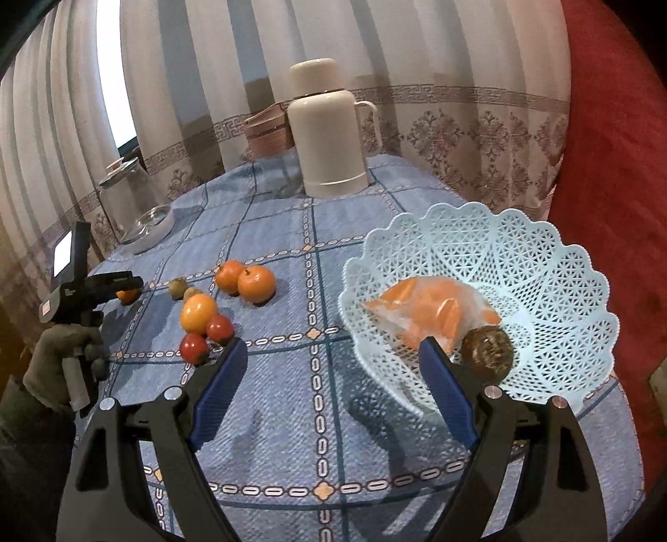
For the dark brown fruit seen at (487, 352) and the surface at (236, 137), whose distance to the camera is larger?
surface at (236, 137)
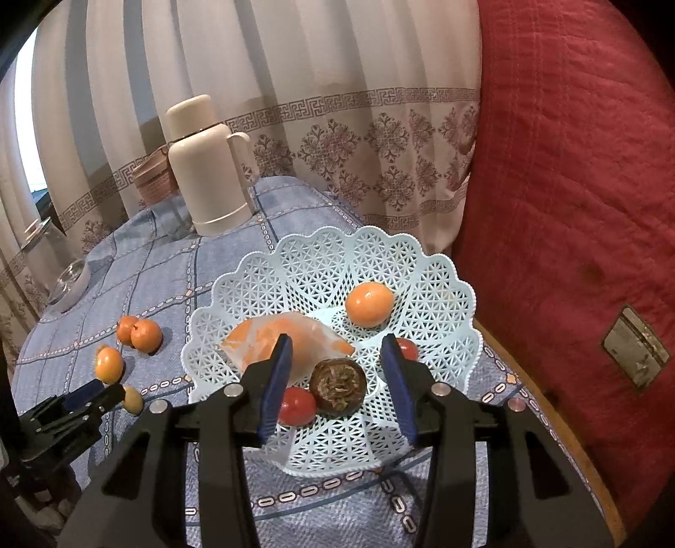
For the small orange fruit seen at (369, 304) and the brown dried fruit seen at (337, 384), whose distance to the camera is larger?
small orange fruit
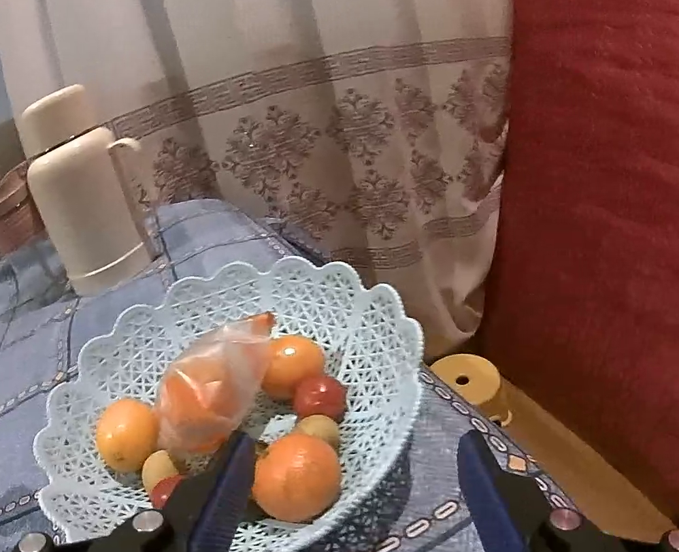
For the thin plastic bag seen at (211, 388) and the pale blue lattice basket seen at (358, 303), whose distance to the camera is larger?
pale blue lattice basket
